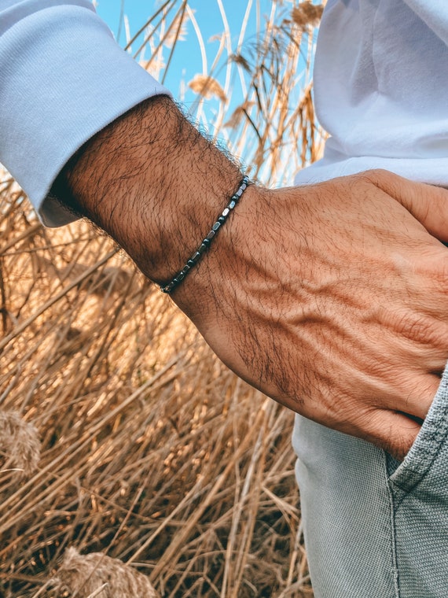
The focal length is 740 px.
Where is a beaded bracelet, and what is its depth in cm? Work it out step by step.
Position in the image: (207, 238)
Edges: (168, 292), (248, 177)
Size in pixels = sqrt((248 - 168)**2 + (292 - 177)**2) = 140 px
Real size ~ 6.3 cm
Depth = focal length * real size / size in pixels = 740 * 6.3 / 140 = 33.3 cm
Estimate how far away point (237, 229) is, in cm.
33.4
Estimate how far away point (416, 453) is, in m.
0.304
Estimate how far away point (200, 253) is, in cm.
33.2
